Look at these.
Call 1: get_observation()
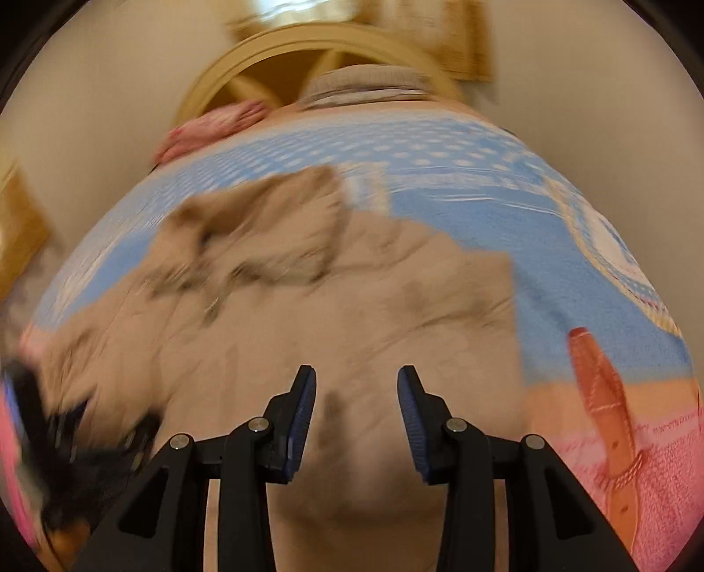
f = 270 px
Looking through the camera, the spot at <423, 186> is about 14.2 in away.
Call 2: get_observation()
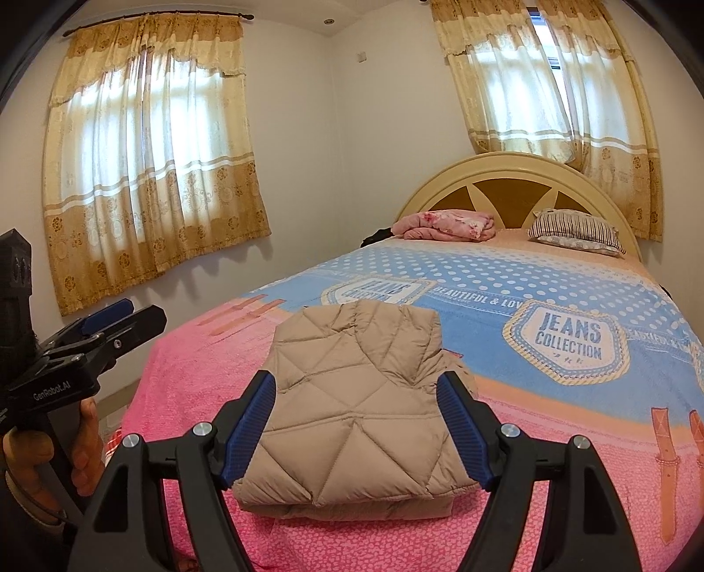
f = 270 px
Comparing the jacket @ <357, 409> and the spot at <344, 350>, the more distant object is the spot at <344, 350>.
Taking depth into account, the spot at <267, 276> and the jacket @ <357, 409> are 71.2 in apart.
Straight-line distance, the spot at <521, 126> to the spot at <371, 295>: 64.0 in.
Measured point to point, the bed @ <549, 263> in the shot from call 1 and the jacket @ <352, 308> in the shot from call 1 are 8.8 in apart.
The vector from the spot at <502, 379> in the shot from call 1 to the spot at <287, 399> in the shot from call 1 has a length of 4.6 in.
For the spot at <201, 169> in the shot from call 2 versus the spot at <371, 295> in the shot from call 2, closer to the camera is the spot at <371, 295> in the shot from call 2.
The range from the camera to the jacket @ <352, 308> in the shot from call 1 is 7.7 in.
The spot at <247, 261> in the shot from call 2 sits 68.9 in from the camera.
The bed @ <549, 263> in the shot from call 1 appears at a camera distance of 9.3 in.
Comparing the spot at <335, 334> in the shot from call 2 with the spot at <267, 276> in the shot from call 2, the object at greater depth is the spot at <267, 276> in the shot from call 2.
